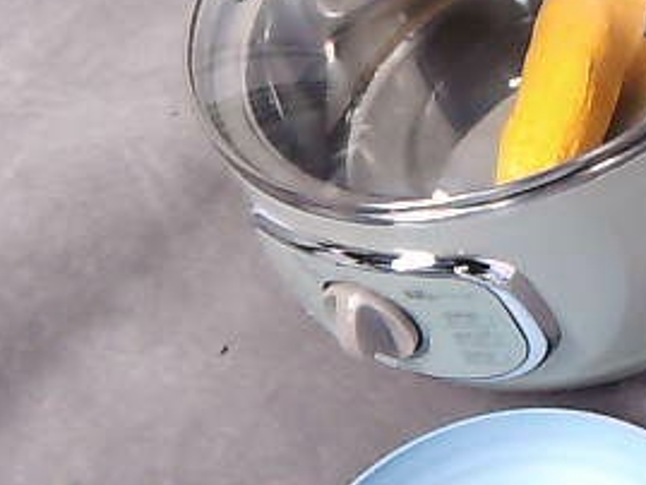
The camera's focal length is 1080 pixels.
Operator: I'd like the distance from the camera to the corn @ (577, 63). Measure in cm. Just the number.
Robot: 41.3
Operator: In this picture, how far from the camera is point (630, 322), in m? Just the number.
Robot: 0.367
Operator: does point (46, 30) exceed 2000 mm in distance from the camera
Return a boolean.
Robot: False
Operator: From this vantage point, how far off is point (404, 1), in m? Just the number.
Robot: 0.499
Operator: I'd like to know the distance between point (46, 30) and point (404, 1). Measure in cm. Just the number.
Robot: 34.9
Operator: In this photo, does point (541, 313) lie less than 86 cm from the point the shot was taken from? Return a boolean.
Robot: True
